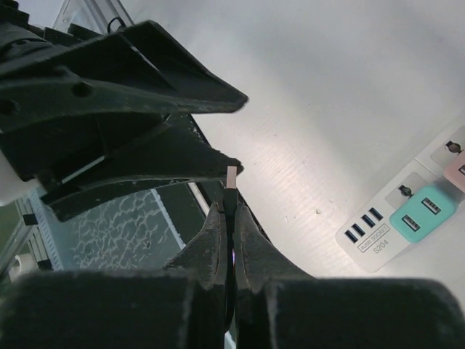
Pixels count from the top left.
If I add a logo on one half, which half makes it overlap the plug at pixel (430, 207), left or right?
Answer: right
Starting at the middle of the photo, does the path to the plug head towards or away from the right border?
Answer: towards
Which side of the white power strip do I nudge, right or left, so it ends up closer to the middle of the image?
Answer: right
